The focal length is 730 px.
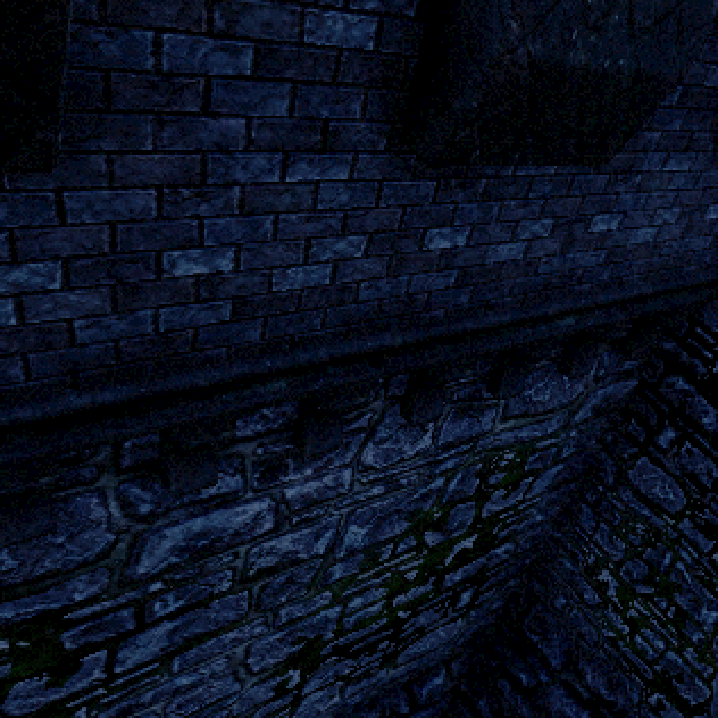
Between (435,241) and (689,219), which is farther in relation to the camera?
(689,219)

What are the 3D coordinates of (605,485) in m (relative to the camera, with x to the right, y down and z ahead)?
(3.36, 1.72, 9.30)

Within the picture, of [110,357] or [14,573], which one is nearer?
[110,357]

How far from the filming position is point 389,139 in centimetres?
381

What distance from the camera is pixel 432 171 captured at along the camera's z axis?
408cm

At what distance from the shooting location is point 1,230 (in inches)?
124

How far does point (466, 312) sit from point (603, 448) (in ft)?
16.9

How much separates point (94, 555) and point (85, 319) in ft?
7.93

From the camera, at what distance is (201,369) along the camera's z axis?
404 cm

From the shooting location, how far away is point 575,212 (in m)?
4.96

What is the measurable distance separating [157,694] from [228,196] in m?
5.35

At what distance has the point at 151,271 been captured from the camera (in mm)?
3575

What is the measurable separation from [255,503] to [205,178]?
3150 mm

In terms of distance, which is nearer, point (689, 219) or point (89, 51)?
point (89, 51)

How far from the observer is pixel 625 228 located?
5.41 meters

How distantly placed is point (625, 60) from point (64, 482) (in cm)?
395

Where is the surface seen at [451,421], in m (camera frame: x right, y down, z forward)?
(0.90, 0.61, 6.77)

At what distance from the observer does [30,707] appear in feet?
19.7

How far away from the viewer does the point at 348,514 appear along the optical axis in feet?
22.4

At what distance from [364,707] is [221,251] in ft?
29.4

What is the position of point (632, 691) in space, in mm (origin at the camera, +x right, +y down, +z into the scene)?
(3944, 4817, 9440)

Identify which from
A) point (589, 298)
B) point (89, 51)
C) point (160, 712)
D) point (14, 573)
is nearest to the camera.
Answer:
point (89, 51)

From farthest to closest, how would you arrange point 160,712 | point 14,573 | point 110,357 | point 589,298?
1. point 160,712
2. point 589,298
3. point 14,573
4. point 110,357
